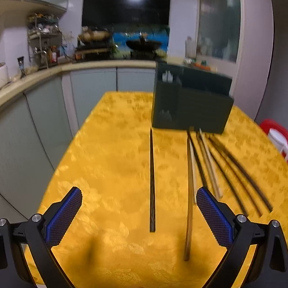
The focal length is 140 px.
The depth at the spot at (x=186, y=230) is 0.165 m.
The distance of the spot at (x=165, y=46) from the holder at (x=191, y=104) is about 1.331 m.
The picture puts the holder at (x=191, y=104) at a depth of 0.318 m.
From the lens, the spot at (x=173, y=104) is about 0.321 m away.
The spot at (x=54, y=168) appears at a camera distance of 0.876 m.
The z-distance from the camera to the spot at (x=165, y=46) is 1.250 m.
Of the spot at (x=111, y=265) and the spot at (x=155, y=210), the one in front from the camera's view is the spot at (x=111, y=265).
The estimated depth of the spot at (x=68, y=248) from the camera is 0.128 m.
